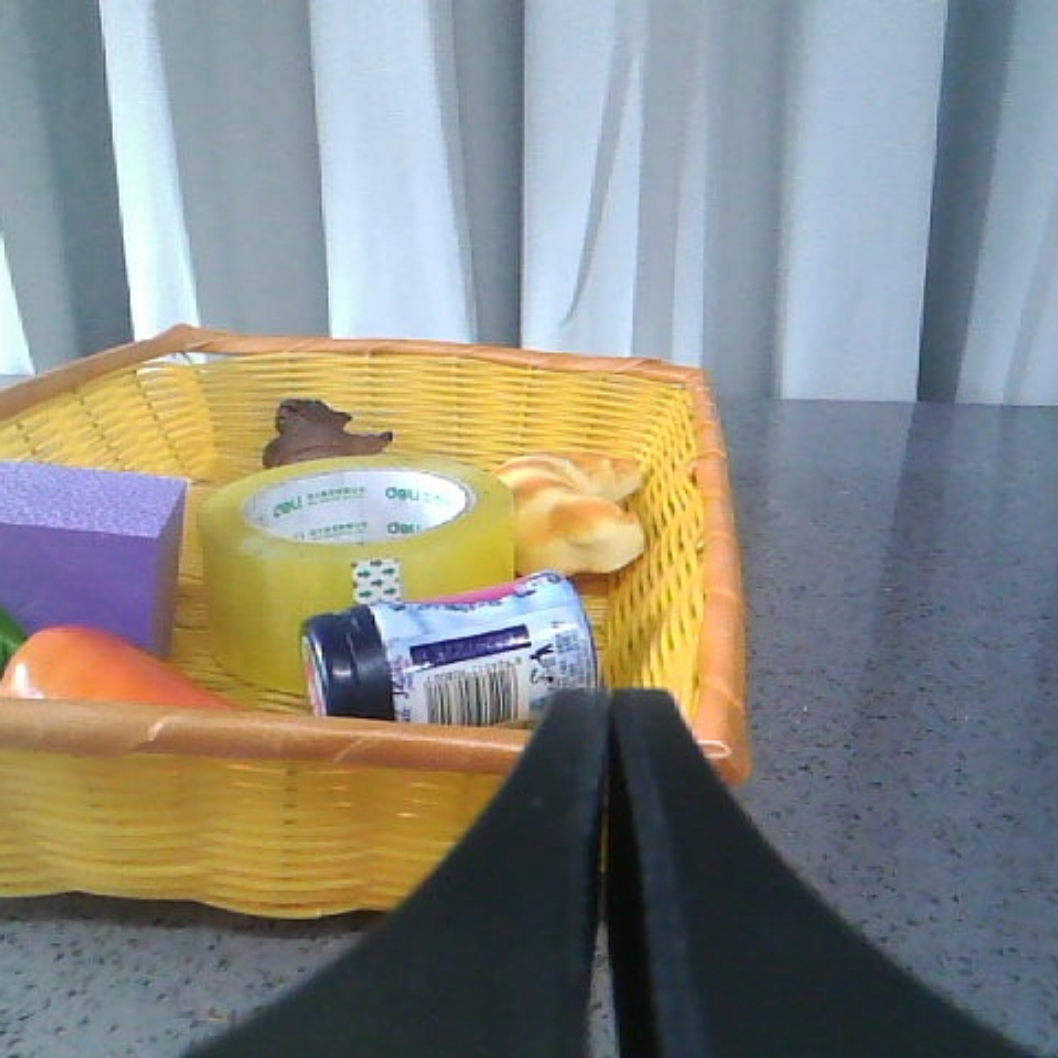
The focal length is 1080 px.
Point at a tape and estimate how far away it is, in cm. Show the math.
Position in the image: (278, 560)
Endpoints: (206, 586), (513, 552)
Size in the image = √((513 - 206)² + (586 - 552)²) = 309 px
Physical size ≈ 10.5 cm
Distance = focal length × physical size / size in the image = 1080 × 10.5 / 309 = 36.7 cm
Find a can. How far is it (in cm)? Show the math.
Position in the image: (474, 660)
Endpoints: (307, 688), (591, 636)
Size in the image = √((591 - 307)² + (688 - 636)²) = 289 px
Physical size ≈ 8.2 cm
Distance = focal length × physical size / size in the image = 1080 × 8.2 / 289 = 30.6 cm
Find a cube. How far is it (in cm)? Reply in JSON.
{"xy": [69, 545], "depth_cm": 32.6}
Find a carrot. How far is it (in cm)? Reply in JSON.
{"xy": [78, 662], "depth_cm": 29.1}
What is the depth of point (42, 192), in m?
0.748
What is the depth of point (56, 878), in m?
0.257
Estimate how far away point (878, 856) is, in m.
0.309
